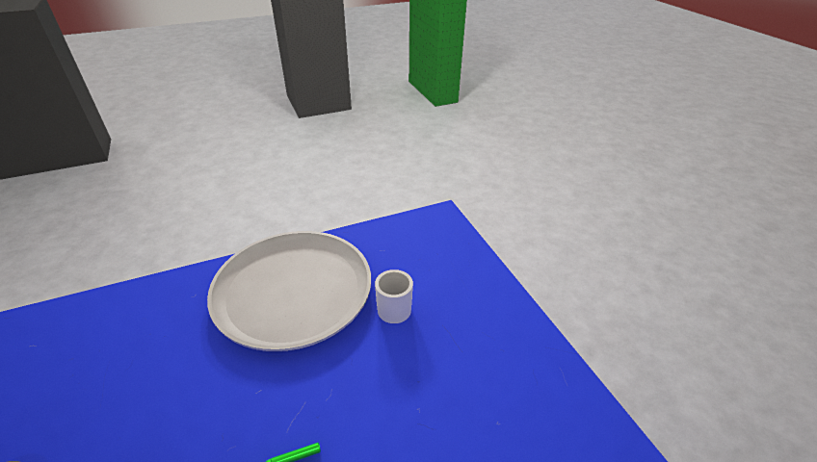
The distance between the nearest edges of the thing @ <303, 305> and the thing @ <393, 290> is 9 mm.
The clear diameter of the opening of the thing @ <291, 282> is 146 mm.
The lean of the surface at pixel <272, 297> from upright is 90 degrees.
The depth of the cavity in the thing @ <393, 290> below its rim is 29 mm.
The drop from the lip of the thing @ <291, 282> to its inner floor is 10 mm.
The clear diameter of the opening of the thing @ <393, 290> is 28 mm.
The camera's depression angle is 40 degrees.
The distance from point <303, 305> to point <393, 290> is 85 mm.
